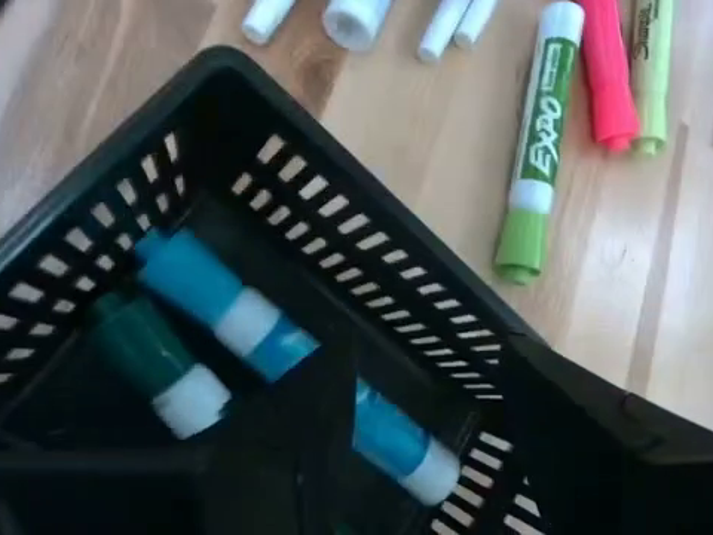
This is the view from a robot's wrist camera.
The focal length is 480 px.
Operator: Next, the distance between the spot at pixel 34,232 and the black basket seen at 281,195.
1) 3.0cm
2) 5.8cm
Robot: 2) 5.8cm
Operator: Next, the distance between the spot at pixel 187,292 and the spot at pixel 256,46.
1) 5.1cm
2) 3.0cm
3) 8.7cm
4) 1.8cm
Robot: 3) 8.7cm
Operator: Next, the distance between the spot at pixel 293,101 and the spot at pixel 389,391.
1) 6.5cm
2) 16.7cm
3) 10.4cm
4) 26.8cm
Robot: 3) 10.4cm
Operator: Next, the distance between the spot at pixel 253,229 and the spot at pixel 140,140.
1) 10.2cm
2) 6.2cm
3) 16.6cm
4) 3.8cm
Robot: 2) 6.2cm
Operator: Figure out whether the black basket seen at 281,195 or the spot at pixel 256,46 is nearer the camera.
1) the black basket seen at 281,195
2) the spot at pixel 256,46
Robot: 1) the black basket seen at 281,195
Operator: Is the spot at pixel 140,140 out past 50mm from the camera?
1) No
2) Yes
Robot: 2) Yes
